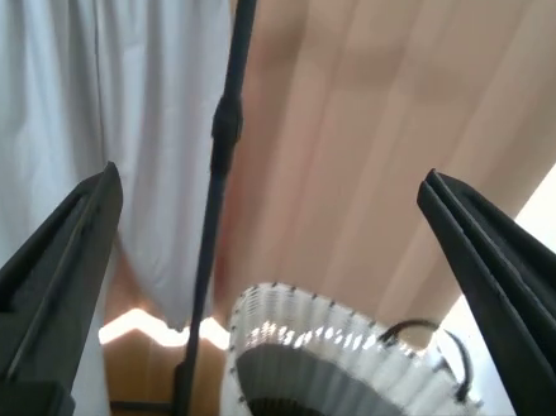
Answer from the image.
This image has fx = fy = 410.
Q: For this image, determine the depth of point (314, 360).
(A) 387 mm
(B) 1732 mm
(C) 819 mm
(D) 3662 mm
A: (C) 819 mm
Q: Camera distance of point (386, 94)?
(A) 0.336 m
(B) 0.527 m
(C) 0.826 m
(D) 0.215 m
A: (C) 0.826 m
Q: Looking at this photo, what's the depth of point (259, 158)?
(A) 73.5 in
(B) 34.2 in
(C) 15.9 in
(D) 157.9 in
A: (B) 34.2 in
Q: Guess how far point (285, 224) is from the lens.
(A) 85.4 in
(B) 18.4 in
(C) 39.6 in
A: (C) 39.6 in
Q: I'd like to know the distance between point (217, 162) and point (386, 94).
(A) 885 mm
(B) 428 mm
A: (B) 428 mm
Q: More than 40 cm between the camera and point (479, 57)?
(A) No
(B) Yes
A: (B) Yes
